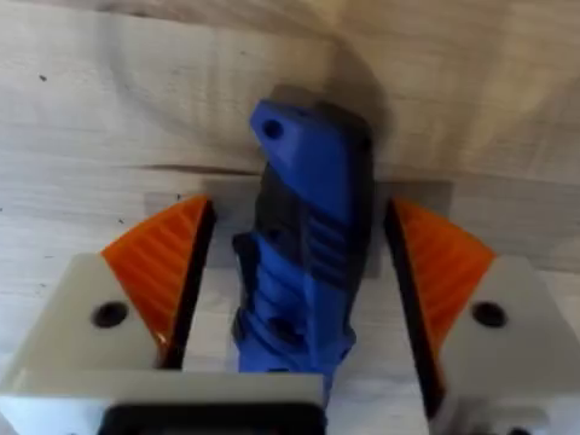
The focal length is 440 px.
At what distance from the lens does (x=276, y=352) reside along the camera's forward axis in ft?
0.609

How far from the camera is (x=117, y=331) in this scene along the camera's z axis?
0.140 meters

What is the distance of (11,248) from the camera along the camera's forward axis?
0.211 m

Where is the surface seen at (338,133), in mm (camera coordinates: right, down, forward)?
(16, -28, 146)

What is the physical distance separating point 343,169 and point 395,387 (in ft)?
0.522

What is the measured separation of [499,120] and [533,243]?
66mm

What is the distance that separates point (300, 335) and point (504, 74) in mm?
131

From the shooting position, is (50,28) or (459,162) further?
(459,162)

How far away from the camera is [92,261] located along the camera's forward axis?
0.166m

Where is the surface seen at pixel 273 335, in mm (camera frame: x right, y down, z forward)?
(-7, 48, 183)

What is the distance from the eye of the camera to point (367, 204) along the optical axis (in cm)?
16.7

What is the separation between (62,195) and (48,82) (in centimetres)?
5.0

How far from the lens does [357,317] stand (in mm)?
230

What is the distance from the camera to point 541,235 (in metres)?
0.205

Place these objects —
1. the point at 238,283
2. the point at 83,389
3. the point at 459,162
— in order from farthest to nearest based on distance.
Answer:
the point at 238,283
the point at 459,162
the point at 83,389

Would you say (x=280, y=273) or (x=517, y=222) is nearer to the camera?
(x=280, y=273)

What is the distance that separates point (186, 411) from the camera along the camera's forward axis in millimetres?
110

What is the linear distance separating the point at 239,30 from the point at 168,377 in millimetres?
122

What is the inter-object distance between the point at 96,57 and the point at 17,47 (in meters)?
0.029

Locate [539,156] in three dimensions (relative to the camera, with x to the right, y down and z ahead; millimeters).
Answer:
(105, -26, 186)

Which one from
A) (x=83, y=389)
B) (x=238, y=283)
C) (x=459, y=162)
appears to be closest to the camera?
(x=83, y=389)

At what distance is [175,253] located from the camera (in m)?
0.172
